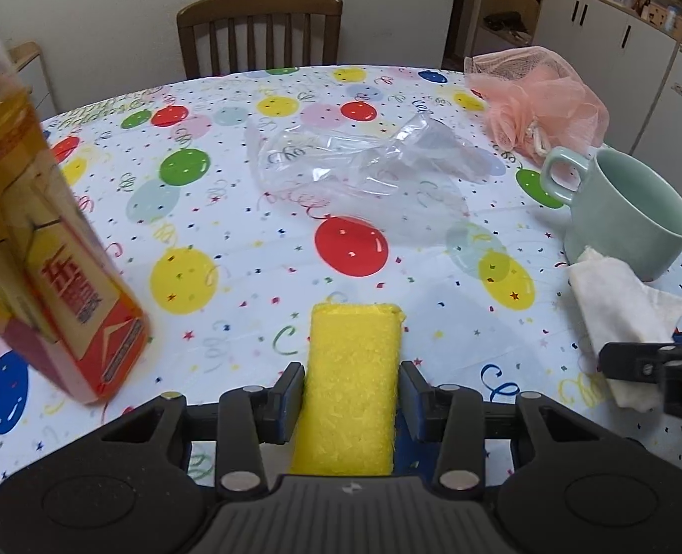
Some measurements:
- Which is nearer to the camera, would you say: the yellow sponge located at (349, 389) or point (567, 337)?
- The yellow sponge located at (349, 389)
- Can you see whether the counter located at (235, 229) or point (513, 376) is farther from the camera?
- The counter located at (235, 229)
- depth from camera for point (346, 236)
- 22.6 cm
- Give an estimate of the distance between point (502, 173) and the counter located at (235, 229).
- 21.6 cm
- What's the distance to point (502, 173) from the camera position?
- 28.4 cm
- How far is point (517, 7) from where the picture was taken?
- 204.9 cm
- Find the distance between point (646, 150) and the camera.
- 133.2 cm
